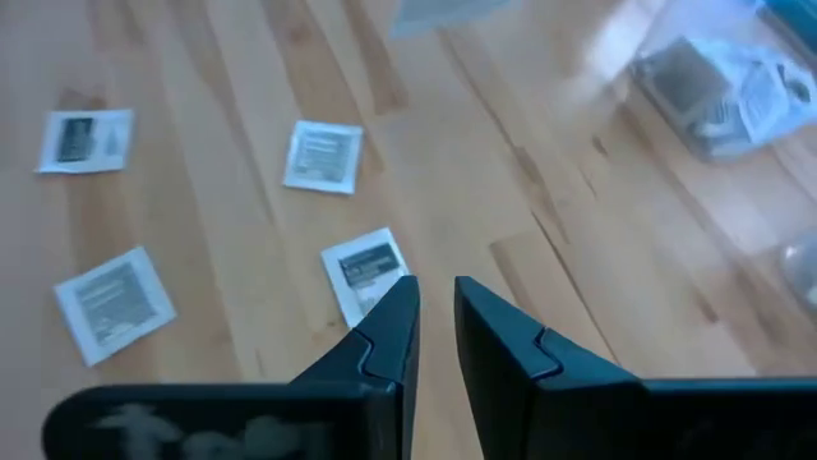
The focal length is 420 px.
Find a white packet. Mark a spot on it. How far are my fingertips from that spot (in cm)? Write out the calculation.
Where the fingertips would meet: pixel (446, 298), depth ≈ 10.9 cm
White packet: pixel (86, 139), depth ≈ 29.2 cm
Forward = object depth - fingertip depth = 29.2 - 10.9 = 18.3 cm
Right of the fingertips ≈ -23.8 cm
Down from the fingertips ≈ -8.1 cm
Straight-line distance = √(forward² + right² + down²) = √(18.3² + (-23.8)² + (-8.1)²) = 31.1 cm
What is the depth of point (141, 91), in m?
0.313
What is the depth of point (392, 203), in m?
0.297
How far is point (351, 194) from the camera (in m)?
0.296
